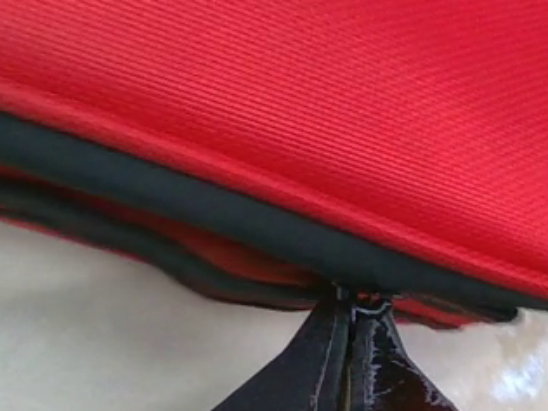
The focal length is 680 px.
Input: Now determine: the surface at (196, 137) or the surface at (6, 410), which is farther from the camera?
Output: surface at (6, 410)
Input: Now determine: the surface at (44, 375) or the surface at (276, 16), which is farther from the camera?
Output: surface at (44, 375)
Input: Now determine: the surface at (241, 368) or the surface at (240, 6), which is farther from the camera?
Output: surface at (241, 368)
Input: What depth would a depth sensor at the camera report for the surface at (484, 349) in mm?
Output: 223
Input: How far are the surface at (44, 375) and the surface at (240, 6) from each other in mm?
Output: 117
